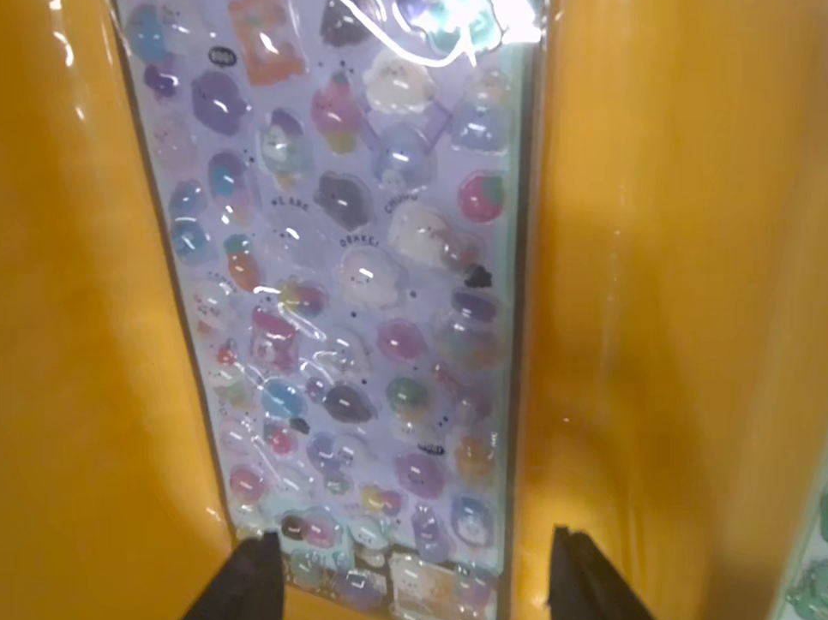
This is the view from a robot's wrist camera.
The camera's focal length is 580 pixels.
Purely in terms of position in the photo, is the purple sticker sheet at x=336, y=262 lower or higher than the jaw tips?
Higher.
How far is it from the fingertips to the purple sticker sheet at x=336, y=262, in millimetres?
About 60 mm.
